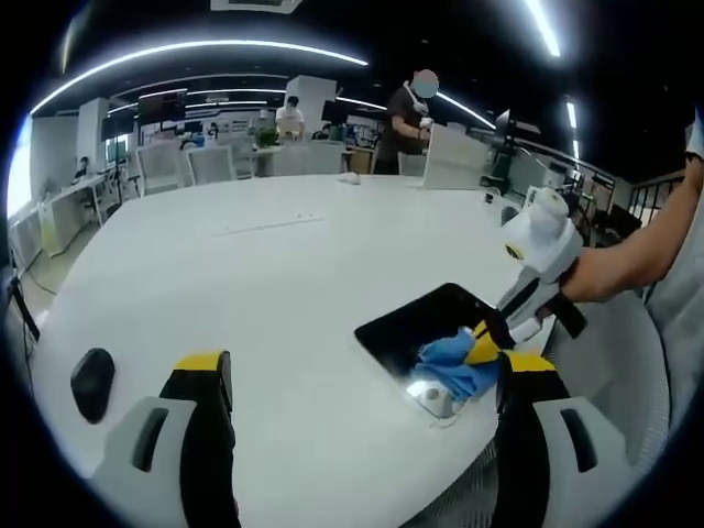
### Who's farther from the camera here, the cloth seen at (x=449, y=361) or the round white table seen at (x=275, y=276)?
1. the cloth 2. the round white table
2.

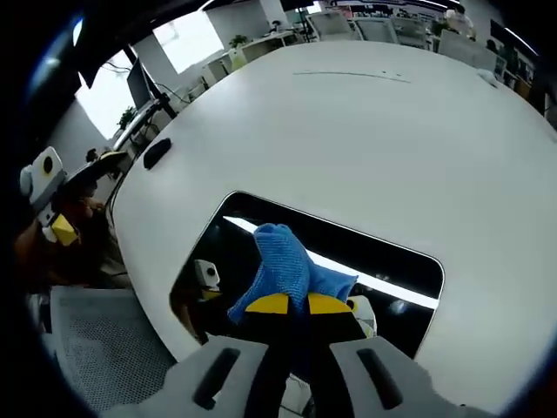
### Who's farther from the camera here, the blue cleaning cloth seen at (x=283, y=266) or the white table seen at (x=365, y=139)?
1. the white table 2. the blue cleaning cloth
1.

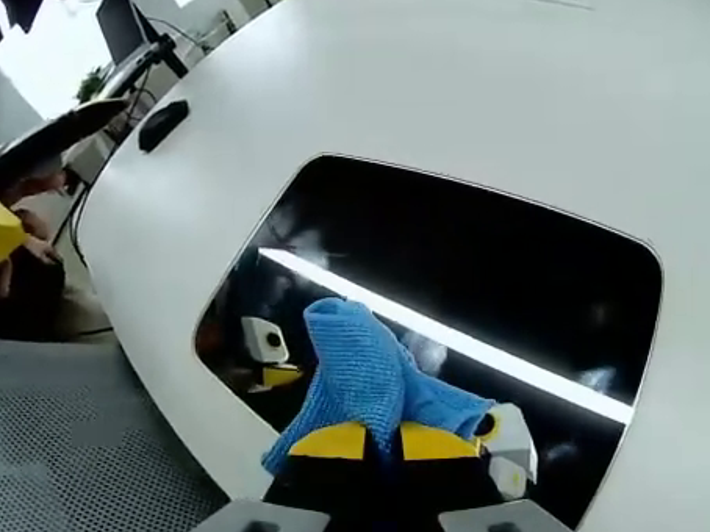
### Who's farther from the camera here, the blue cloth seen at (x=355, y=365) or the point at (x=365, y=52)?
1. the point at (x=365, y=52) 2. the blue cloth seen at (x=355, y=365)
1.

